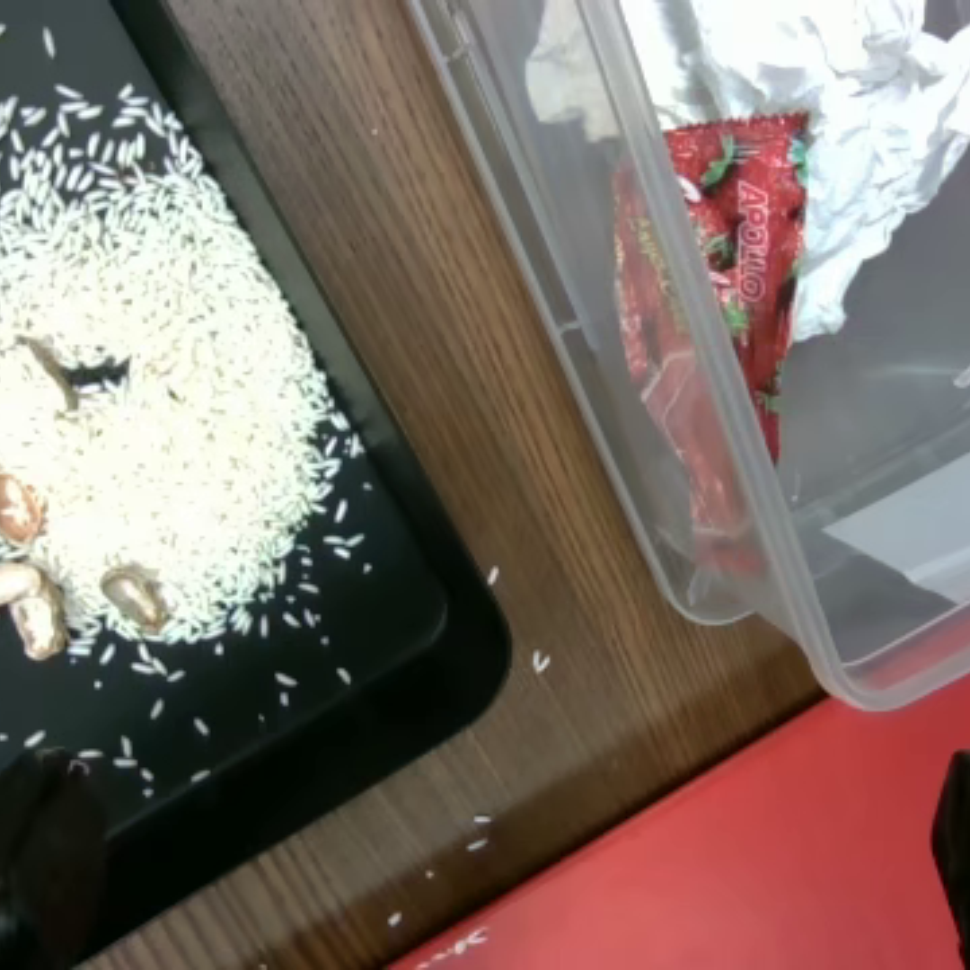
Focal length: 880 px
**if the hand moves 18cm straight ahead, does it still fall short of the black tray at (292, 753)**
no

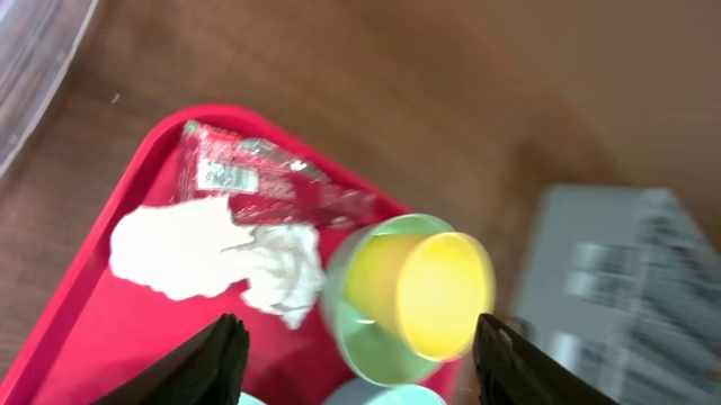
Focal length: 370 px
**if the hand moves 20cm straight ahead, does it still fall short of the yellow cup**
no

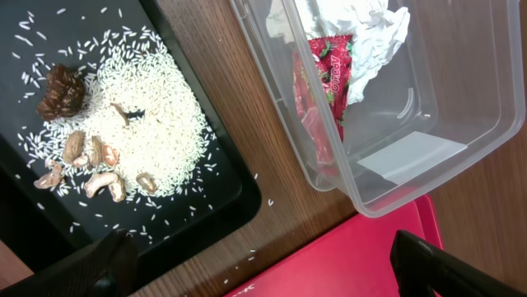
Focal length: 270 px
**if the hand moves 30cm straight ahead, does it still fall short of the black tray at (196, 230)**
no

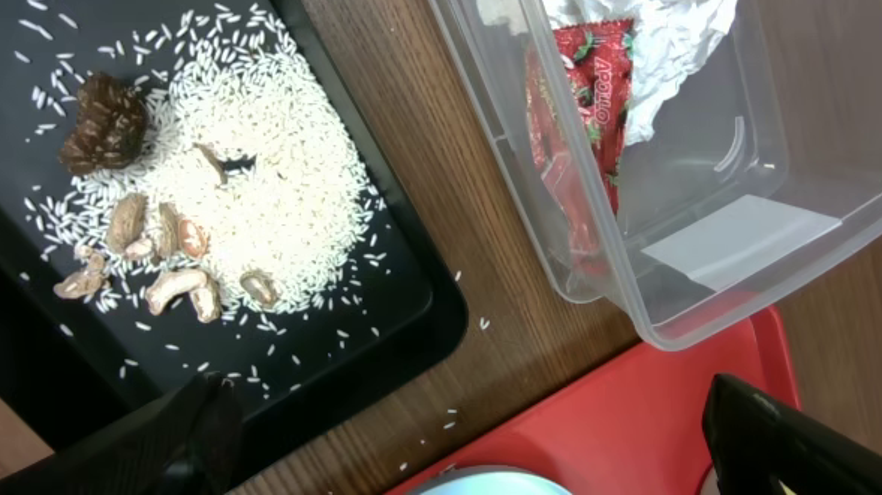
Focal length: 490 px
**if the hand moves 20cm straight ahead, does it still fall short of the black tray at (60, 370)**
no

